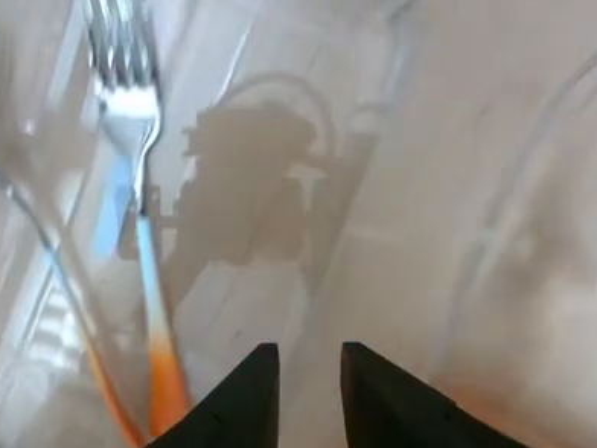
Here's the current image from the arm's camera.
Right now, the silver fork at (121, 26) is 13.6 centimetres from the gripper tips.
